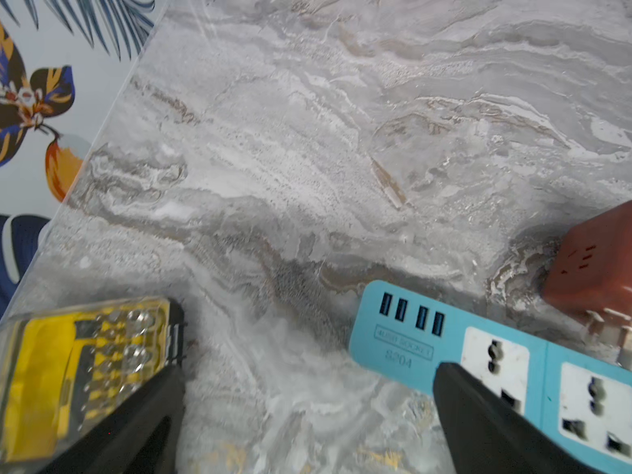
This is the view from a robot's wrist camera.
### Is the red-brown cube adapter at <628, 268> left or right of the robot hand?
Right.

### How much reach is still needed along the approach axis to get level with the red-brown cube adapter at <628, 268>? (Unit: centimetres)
Around 5.0 centimetres.

